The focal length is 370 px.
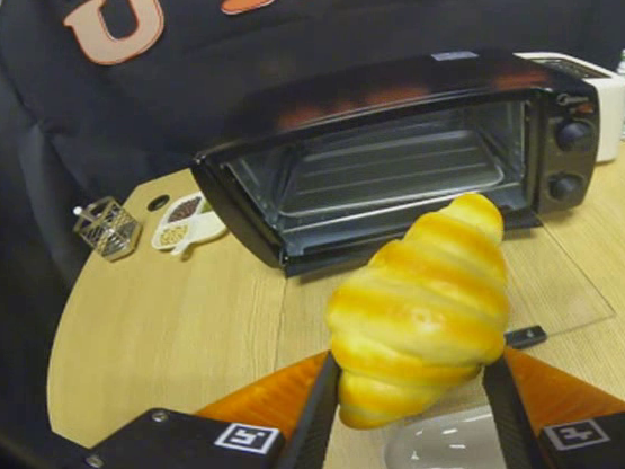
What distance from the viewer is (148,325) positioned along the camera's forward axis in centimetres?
43.7

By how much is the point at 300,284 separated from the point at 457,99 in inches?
10.65

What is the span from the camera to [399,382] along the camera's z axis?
0.117m

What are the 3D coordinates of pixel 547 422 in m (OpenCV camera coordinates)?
(0.058, 0.060, 0.071)

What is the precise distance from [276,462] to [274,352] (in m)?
0.276

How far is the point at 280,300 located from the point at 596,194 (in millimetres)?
416

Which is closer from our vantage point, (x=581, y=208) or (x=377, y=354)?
(x=377, y=354)

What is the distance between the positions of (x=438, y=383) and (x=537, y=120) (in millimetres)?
272

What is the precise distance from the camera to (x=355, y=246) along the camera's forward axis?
39.3 cm

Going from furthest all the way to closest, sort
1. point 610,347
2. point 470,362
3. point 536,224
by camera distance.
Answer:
point 536,224 → point 610,347 → point 470,362

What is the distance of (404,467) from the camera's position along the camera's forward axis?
205mm

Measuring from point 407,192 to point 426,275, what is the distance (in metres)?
0.276

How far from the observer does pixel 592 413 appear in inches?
2.69

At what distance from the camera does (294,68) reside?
0.766 m

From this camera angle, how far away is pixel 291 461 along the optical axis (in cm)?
7.6

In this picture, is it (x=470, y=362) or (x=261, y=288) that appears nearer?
(x=470, y=362)

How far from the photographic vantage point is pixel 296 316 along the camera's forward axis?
37.0 centimetres

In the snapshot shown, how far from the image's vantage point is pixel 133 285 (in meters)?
0.524

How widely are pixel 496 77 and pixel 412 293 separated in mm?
290

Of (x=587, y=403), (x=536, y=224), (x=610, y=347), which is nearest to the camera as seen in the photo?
(x=587, y=403)

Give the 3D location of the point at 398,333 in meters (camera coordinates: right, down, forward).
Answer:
(0.027, 0.037, 0.114)

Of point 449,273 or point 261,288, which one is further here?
point 261,288

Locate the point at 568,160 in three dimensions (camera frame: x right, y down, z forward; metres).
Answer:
(0.235, -0.082, 0.279)
